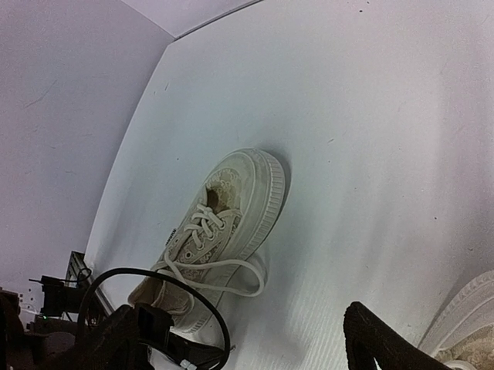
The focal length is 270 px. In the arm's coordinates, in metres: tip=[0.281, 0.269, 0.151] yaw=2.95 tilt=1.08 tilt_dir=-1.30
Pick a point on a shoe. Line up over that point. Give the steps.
Shoe: at (230, 217)
Going straight down, the gripper lands at: (357, 303)
Offset right in the image ≈ -0.102 m
Offset up in the image ≈ 0.091 m
Image right, in the arm's axes = (cos(yaw), sin(yaw)) = (cos(2.95), sin(2.95)) = (-0.982, 0.190)
Image up, in the arm's axes = (-sin(yaw), cos(yaw)) = (-0.190, -0.982)
Move = offset right × image right + offset up × image up = -0.102 × (-0.982, 0.190) + 0.091 × (-0.190, -0.982) = (0.083, -0.109) m
Goal = tip + move = (0.281, 0.269) + (0.083, -0.109) = (0.364, 0.160) m
Length of the move = √(0.083² + (-0.109)²) = 0.137 m
Lined up to begin with (within 0.02 m)? 0.137 ≥ 0.02, so no
